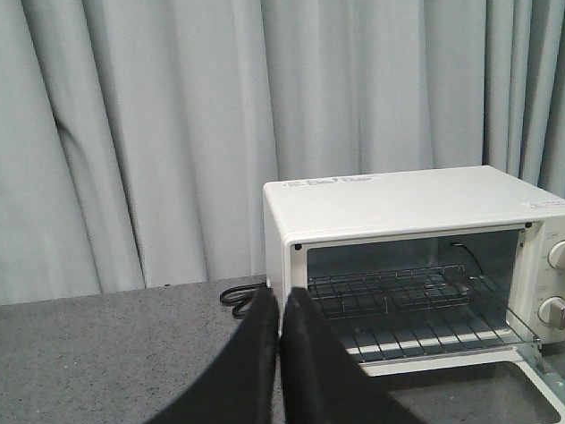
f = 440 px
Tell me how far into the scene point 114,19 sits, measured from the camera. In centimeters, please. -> about 60.8 centimeters
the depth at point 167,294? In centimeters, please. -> about 74.9 centimeters
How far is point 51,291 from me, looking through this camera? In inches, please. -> about 29.4 inches
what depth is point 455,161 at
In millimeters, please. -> about 818 millimeters
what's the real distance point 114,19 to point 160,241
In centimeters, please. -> about 34.5 centimeters
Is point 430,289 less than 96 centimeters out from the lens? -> yes
